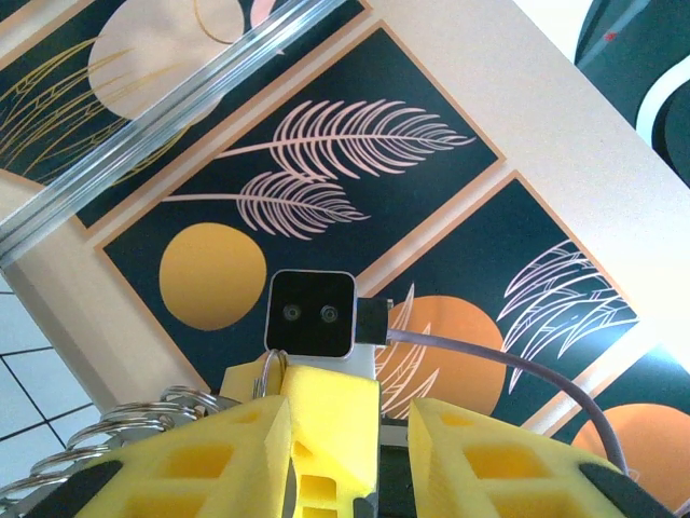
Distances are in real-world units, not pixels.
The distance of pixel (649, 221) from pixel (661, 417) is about 31.4 centimetres.
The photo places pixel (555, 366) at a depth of 68.2 centimetres.
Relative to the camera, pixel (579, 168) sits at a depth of 70.7 centimetres.
